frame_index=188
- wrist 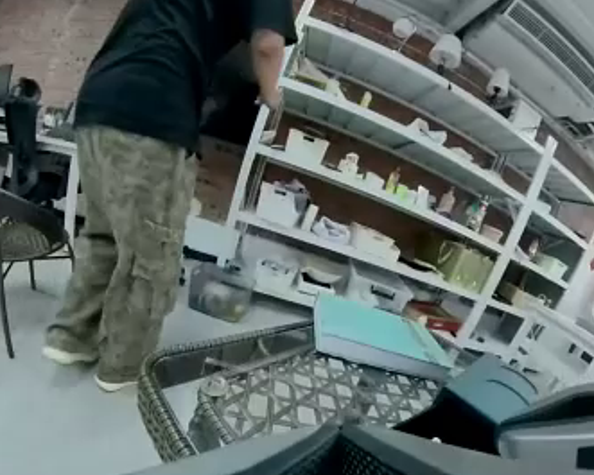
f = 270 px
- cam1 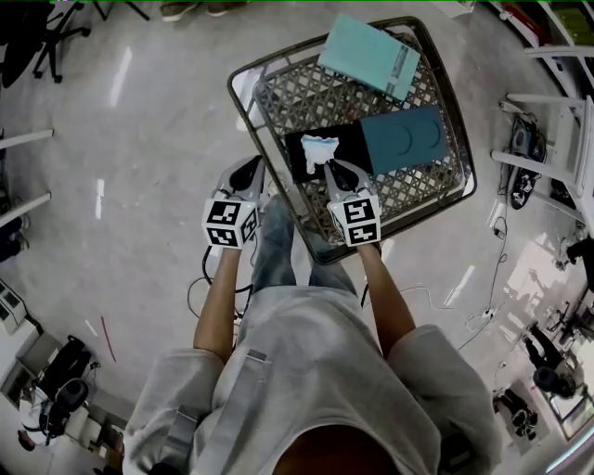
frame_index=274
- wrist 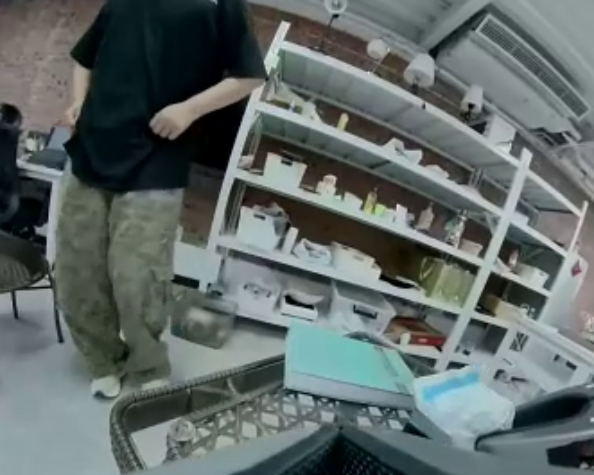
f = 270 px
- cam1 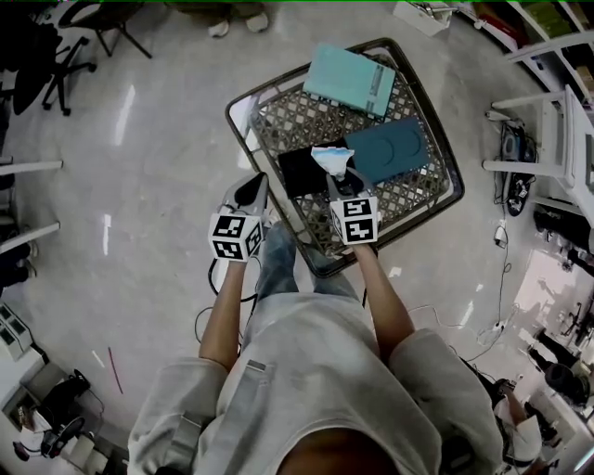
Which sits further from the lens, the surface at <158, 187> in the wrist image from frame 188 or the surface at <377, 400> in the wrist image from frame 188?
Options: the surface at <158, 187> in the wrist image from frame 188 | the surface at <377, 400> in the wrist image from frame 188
the surface at <158, 187> in the wrist image from frame 188
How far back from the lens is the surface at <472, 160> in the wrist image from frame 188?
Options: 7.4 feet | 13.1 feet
7.4 feet
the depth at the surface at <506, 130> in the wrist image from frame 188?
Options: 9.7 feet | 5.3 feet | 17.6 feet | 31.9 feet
5.3 feet
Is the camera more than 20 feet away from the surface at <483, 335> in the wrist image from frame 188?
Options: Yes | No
No
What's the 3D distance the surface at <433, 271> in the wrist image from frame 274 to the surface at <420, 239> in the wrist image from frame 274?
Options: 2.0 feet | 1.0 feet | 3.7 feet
1.0 feet
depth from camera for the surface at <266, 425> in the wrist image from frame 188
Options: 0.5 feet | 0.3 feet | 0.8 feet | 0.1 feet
0.8 feet
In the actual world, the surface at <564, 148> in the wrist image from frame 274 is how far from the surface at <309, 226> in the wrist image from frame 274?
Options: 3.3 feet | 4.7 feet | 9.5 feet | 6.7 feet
9.5 feet
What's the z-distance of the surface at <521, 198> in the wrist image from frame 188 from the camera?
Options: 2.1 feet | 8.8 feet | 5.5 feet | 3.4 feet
5.5 feet
